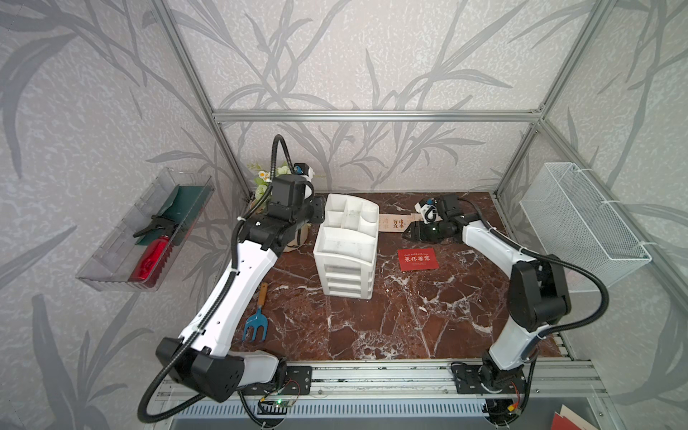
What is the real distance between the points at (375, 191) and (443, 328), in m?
0.662
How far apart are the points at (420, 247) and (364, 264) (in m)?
0.385
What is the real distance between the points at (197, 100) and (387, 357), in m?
1.039
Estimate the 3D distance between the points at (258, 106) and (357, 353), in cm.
90.0
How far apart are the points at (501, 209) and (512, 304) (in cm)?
82.1
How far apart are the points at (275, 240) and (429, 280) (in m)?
0.651
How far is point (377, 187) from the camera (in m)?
1.258
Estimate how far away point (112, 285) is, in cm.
55.2
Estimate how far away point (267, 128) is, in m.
1.020
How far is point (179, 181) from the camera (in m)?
0.803
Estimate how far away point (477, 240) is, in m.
0.621
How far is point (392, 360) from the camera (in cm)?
79.0
